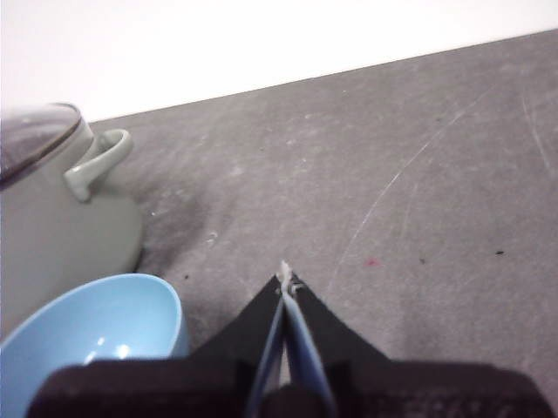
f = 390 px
- Has the spot at (11, 90) got more than 0.4 m of space between it and the camera?
[A] No
[B] Yes
- B
- What's the camera depth reading for the spot at (385, 278)?
[A] 0.29 m
[B] 0.45 m
- A
- The spot at (119, 231) — depth?
[A] 0.76 m
[B] 0.21 m
[C] 0.32 m
[D] 0.50 m
- C
- Report the depth value at the spot at (224, 71).
[A] 0.36 m
[B] 1.65 m
[C] 0.77 m
[D] 3.54 m
- C
- Which is farther away in this picture, the spot at (404, 219) or the spot at (93, 289)?
[A] the spot at (404, 219)
[B] the spot at (93, 289)
- A
